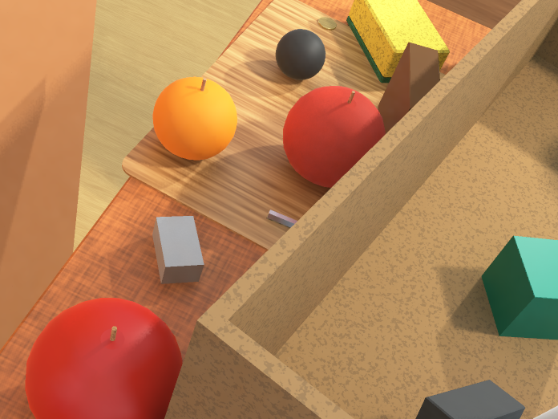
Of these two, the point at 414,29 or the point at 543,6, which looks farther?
the point at 414,29

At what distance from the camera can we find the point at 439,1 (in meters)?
1.08

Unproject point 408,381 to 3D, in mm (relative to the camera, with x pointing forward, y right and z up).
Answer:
(493, 84, -111)

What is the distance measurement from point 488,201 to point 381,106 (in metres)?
0.12

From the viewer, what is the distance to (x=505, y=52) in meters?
0.54

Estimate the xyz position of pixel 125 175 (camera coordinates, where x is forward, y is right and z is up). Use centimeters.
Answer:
(179.0, -35.9, 8.0)

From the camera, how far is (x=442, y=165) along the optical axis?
636 mm

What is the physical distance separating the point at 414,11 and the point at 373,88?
9.2cm

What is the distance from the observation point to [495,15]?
3.505 feet

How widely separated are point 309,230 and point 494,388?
0.17m

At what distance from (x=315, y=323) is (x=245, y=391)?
0.21 meters

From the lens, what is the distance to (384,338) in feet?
1.67

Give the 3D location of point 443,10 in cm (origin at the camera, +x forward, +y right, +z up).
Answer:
(79.9, 17.4, 20.9)

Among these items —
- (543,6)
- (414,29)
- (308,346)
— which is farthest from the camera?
(414,29)

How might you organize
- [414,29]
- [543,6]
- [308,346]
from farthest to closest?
[414,29], [543,6], [308,346]

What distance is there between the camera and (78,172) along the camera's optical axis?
3.966ft

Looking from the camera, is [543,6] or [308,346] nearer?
[308,346]

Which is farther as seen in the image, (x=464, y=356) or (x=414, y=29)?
(x=414, y=29)

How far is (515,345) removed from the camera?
0.53m

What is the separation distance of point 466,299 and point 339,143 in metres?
0.15

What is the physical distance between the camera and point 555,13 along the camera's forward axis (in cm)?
69.3

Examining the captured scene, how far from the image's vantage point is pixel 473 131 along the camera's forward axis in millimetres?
676

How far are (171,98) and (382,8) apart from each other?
260 millimetres
